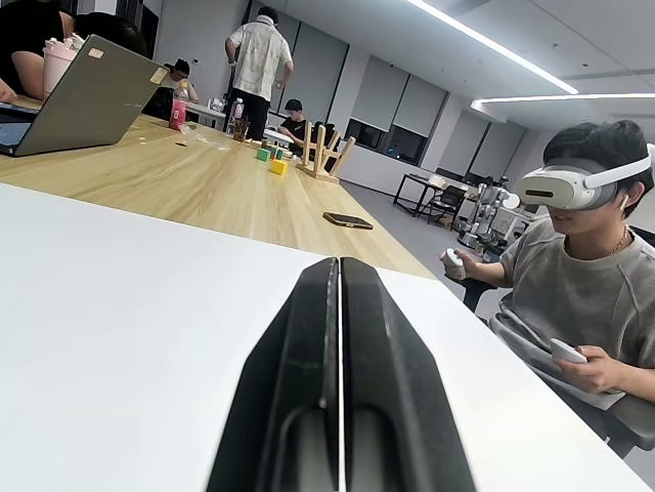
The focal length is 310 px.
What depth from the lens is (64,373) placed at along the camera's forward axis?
196mm

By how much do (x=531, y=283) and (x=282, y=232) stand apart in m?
0.695

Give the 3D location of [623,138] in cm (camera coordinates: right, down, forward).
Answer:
(56.5, -23.2, 59.1)

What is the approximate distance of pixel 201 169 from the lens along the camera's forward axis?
89.6 cm

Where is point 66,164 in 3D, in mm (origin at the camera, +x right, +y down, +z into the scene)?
(-464, -166, 542)

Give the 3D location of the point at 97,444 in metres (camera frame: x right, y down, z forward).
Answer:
(-0.126, 0.100, 0.167)

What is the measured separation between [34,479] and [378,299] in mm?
192

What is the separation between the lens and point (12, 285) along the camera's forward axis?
0.245 meters

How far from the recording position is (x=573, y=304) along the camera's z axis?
0.755 metres

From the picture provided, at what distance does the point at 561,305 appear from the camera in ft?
2.550

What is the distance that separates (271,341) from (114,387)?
0.643 ft

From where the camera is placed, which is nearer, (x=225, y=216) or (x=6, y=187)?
(x=6, y=187)

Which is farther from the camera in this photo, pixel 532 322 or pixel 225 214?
pixel 532 322

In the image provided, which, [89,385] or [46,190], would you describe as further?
[46,190]

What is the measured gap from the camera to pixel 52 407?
0.175 m

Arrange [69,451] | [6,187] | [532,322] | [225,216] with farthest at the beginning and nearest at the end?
1. [532,322]
2. [225,216]
3. [6,187]
4. [69,451]

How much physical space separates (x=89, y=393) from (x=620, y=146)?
867 mm

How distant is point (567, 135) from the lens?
0.653m

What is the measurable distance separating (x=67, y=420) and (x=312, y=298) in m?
0.192

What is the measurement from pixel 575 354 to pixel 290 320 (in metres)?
0.749

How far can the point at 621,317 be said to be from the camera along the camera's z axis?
67.4 centimetres

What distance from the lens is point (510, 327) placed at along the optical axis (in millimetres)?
866

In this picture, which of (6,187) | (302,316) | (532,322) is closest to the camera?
(302,316)
